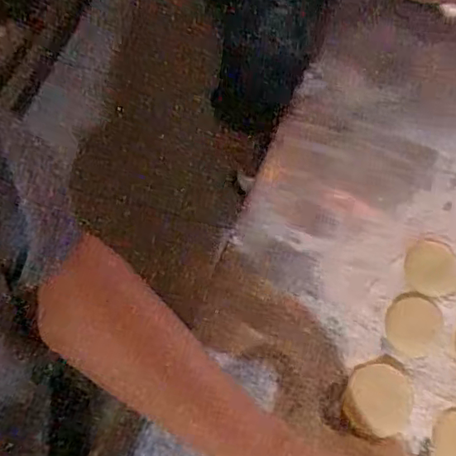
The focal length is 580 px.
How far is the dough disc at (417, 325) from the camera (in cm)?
51.6
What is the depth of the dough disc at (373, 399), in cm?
49.0
